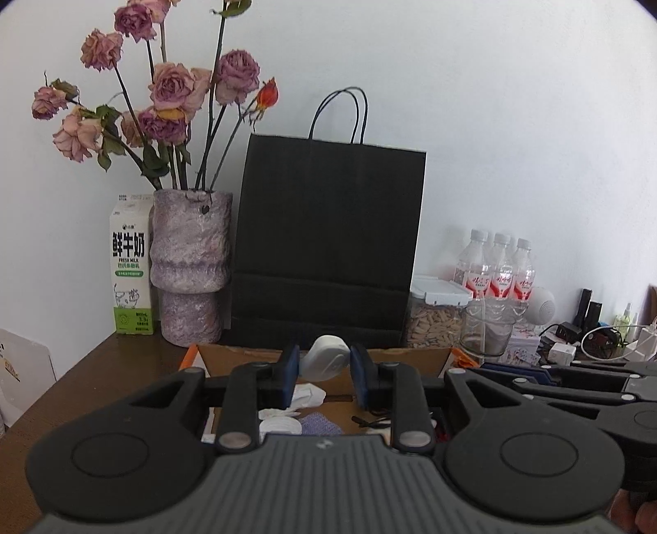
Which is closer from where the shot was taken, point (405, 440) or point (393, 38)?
point (405, 440)

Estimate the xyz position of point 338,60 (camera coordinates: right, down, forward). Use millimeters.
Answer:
(24, -394, 462)

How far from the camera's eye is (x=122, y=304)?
434 mm

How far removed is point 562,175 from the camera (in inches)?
21.03

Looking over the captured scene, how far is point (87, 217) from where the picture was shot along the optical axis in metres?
0.491

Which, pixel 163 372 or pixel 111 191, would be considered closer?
pixel 163 372

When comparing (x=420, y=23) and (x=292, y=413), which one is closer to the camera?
(x=292, y=413)

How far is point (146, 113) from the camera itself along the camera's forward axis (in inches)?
10.73

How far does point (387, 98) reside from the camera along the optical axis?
485mm

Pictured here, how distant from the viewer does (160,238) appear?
399 millimetres

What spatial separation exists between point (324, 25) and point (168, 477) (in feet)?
2.135

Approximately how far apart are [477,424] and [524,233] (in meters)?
0.649

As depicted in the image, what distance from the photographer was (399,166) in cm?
40.1

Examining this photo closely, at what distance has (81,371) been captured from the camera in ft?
1.025

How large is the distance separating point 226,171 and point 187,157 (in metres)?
0.139

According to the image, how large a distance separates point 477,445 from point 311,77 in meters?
0.573

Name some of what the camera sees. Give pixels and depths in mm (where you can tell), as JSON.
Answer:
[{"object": "small white rounded case", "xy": [327, 361], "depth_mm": 144}, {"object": "black paper bag", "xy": [329, 242], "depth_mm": 428}, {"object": "purple cloth", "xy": [318, 423], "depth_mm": 301}, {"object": "milk carton", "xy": [129, 263], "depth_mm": 425}, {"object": "open cardboard box", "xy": [411, 357]}]

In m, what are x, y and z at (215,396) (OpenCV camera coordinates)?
(-0.036, 0.039, 0.090)
